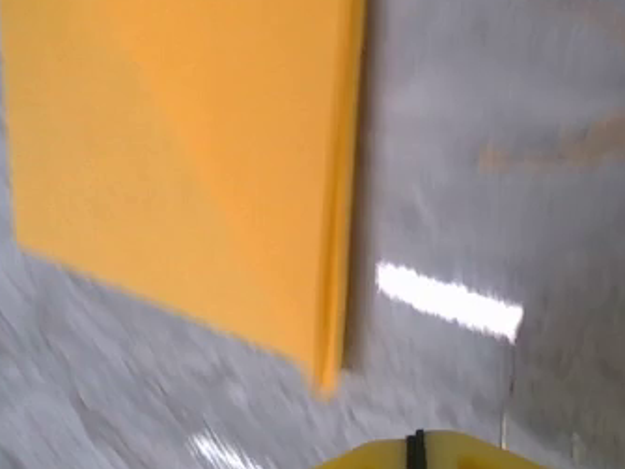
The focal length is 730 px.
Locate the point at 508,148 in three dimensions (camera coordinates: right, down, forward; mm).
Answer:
(26, -11, 94)

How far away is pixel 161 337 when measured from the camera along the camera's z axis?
0.150 metres

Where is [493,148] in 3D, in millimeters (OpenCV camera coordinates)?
(24, -11, 95)

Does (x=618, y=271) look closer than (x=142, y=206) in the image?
Yes

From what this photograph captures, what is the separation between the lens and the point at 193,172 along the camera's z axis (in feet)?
0.435

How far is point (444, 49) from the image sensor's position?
96mm

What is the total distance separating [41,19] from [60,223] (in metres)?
0.042

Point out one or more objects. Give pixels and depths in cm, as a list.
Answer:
- sheet (181, 68): 12.8 cm

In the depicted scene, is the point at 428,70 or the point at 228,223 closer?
the point at 428,70

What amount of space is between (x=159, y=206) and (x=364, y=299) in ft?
0.154

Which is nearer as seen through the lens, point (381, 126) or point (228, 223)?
point (381, 126)

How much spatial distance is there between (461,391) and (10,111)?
115mm

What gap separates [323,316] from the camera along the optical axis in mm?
121

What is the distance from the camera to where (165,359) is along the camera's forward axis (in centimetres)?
15.1

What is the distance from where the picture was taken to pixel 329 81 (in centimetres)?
10.9

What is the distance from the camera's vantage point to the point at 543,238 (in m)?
0.093

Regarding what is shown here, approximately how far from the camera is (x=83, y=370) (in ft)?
0.558
